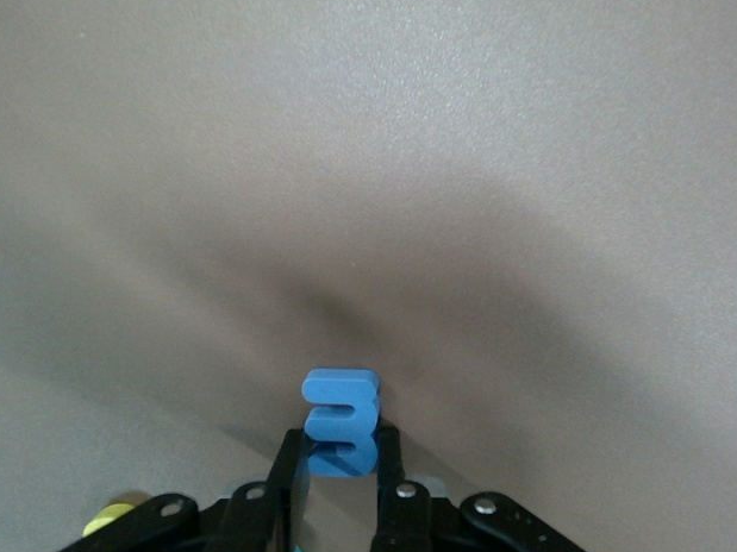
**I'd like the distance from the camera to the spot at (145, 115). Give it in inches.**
5.6

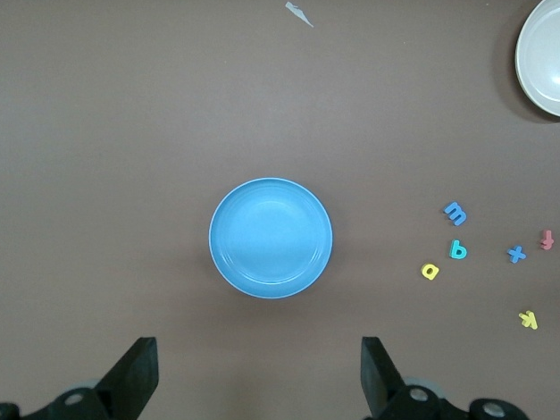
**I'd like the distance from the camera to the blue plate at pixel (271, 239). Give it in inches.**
22.6

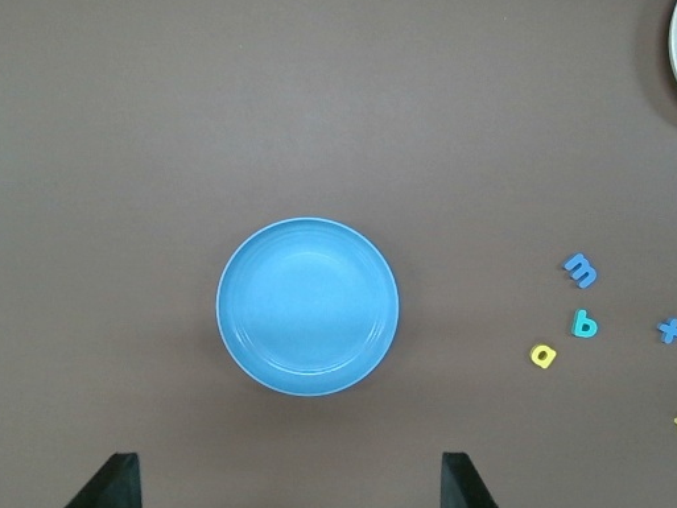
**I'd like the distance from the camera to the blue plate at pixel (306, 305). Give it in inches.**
22.5

